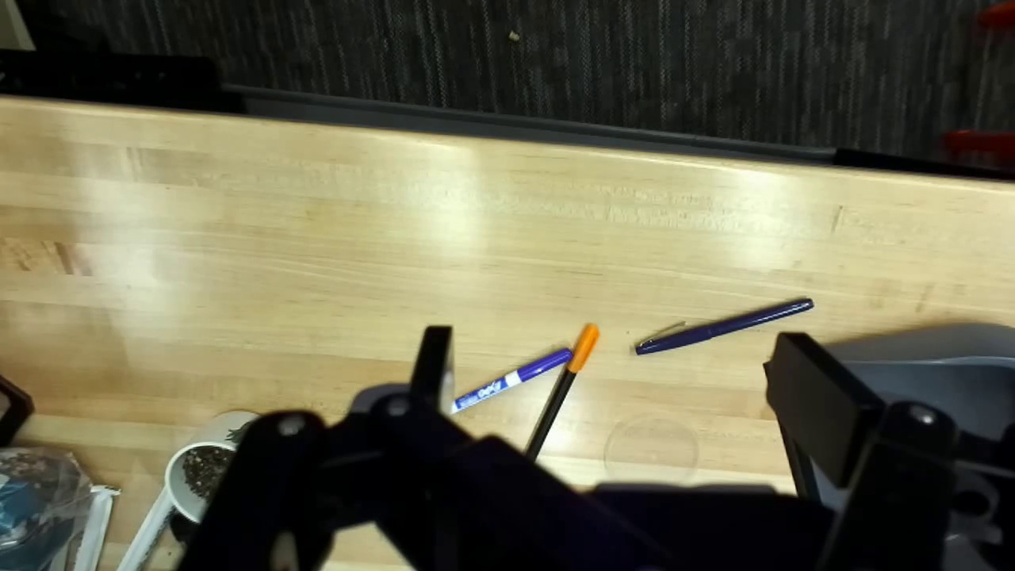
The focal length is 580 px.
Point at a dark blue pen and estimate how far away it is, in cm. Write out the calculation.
Position in the image: (699, 334)
Edges: (635, 351), (813, 303)
Size in the image = sqrt((813 - 635)^2 + (351 - 303)^2) = 184 px
Actual size ≈ 14.2 cm
Depth = focal length * actual size / size in the image = 580 * 14.2 / 184 = 44.8 cm
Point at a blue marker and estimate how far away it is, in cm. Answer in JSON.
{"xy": [558, 358], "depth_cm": 46.6}
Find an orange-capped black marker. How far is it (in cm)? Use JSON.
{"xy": [590, 334], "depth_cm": 46.2}
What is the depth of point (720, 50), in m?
1.271
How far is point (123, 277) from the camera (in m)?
0.463
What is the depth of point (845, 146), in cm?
134.3
